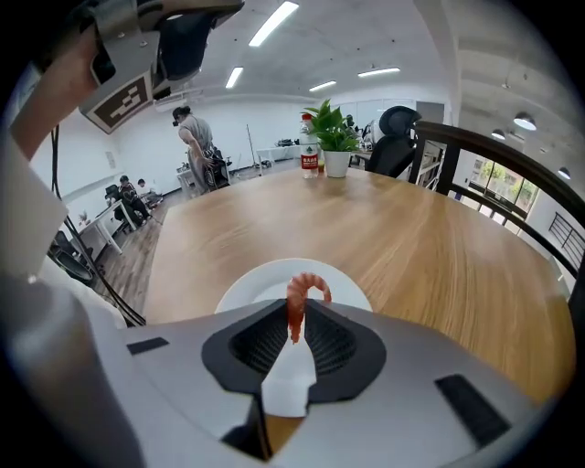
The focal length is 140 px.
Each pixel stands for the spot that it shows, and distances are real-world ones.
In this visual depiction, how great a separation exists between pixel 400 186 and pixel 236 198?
22.93 inches

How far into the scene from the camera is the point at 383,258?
0.602 ft

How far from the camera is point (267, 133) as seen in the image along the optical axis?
4.97m

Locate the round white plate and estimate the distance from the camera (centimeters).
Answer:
(264,278), 16.5 centimeters

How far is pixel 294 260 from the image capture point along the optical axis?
0.578 ft

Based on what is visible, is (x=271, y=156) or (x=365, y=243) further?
(x=271, y=156)

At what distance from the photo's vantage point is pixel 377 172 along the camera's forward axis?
0.69 meters

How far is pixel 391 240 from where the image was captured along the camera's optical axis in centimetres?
21.1

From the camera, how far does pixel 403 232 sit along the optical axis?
0.735ft

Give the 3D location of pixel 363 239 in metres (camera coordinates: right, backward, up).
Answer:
(0.116, -0.222, -0.011)

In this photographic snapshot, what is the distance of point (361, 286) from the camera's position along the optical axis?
0.15 meters

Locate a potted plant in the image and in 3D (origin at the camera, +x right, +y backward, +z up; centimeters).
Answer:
[335,137], at (14.3, -42.1, 33.6)

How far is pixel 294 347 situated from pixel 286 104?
23.400 ft

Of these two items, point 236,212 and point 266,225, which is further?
point 236,212

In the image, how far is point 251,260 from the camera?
0.675 ft

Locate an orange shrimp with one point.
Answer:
(299,303)

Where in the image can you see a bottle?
(311, 151)

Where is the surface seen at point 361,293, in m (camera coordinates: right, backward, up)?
(0.071, -0.134, -0.066)

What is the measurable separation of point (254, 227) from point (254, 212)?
6.6cm

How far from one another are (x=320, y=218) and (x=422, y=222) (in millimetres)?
235

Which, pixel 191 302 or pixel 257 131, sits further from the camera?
pixel 257 131
